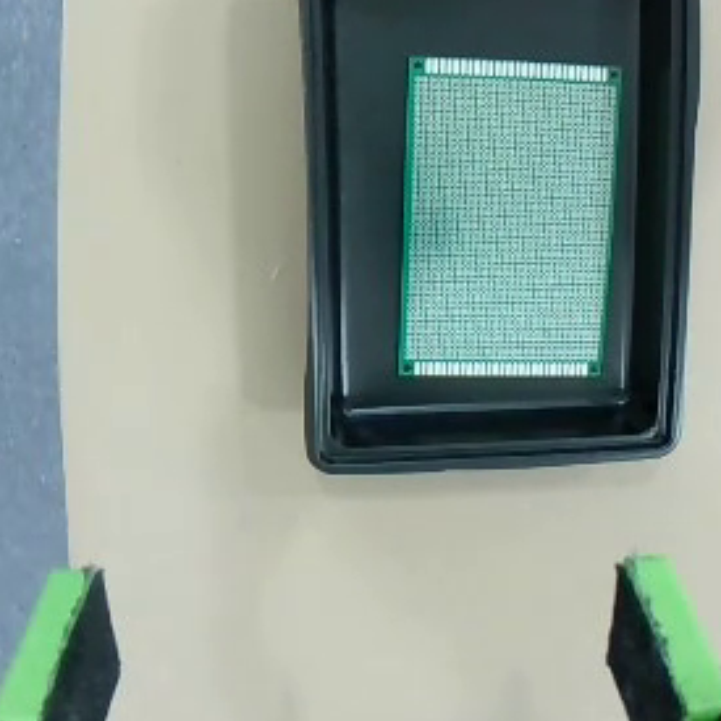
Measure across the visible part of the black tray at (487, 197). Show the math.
True size ≈ 13.2 cm
Opposite edges: (310, 197), (688, 197)
Size in the image = 688 - 310 = 378 px
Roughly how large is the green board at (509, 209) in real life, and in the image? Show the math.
True size ≈ 11.9 cm
Opposite edges: (504, 376), (515, 62)
Size in the image = sqrt((515 - 504)^2 + (376 - 62)^2) = 314 px
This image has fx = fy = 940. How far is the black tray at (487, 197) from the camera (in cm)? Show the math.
Distance from the camera = focal length * true size / size in the image = 940 * 13.2 / 378 = 32.8 cm
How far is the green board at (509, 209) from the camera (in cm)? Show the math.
Distance from the camera = focal length * true size / size in the image = 940 * 11.9 / 314 = 35.6 cm
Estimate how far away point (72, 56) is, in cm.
33.0
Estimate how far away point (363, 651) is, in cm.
38.9
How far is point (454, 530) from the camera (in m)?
0.38
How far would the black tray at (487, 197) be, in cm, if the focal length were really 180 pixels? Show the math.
Distance from the camera = focal length * true size / size in the image = 180 * 13.2 / 378 = 6.3 cm
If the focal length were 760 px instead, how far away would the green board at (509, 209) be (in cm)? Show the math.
Distance from the camera = focal length * true size / size in the image = 760 * 11.9 / 314 = 28.8 cm
